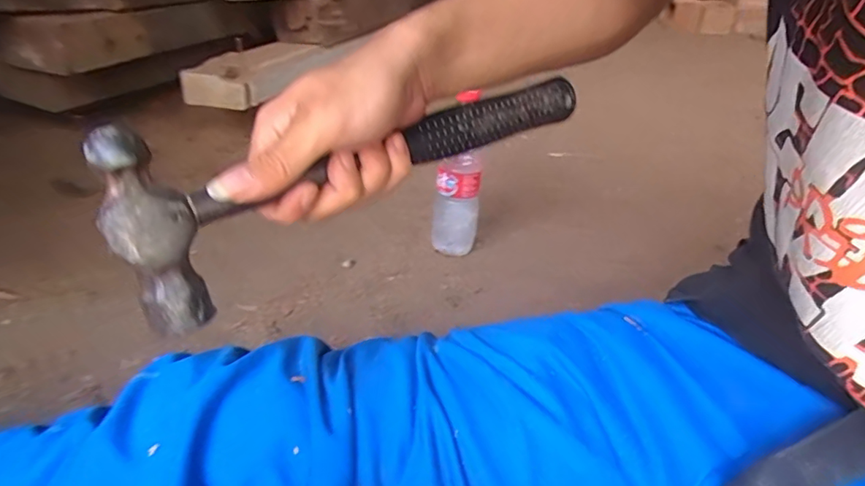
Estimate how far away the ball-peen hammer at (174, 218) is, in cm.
29.7
